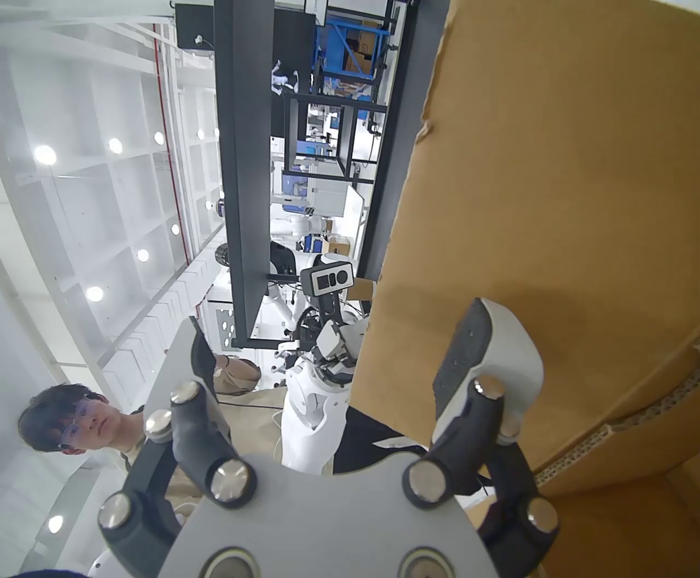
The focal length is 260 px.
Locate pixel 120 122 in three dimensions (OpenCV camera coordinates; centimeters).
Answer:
(-318.2, -250.0, 351.5)

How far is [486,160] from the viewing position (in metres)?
0.10

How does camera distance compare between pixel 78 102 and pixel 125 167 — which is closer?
pixel 78 102

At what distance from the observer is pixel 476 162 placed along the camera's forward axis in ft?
0.34

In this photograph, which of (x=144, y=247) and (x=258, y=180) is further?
(x=144, y=247)

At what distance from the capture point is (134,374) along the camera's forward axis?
13.499 feet

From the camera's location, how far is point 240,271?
51.4 centimetres

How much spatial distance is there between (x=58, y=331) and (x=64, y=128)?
8.194ft

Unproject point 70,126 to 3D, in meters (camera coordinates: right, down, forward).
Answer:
(-3.264, -2.045, 2.842)

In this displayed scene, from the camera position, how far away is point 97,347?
3.87 meters

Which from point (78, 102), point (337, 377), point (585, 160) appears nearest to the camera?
point (585, 160)

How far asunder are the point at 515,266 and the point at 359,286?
63.6 cm

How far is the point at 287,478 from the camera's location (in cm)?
6.0

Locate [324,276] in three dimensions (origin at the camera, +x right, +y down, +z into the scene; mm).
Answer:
(-21, -20, 330)

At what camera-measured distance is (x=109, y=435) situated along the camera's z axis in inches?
26.92

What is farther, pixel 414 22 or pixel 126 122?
pixel 126 122

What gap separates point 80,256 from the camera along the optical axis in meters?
3.38

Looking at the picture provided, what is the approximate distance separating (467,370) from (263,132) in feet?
2.19

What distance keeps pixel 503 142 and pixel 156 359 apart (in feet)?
18.31

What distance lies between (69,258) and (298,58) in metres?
3.69

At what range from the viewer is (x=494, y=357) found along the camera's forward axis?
7.7cm

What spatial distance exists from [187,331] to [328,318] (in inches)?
9.66

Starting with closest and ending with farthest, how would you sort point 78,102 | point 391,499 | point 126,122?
point 391,499 < point 78,102 < point 126,122
